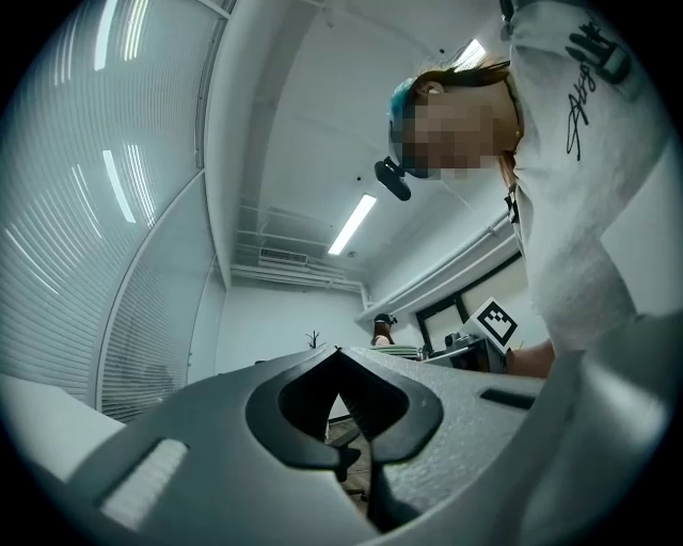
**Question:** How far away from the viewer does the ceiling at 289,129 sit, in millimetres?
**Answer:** 1603 mm

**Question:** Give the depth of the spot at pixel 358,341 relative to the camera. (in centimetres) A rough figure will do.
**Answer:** 335 cm

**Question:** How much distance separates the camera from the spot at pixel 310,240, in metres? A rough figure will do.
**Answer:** 3.28 m

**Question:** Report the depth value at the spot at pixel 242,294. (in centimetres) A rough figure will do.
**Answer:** 283 cm

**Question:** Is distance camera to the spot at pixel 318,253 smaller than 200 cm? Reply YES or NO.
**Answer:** NO

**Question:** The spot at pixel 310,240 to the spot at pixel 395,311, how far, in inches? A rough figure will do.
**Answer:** 92 in

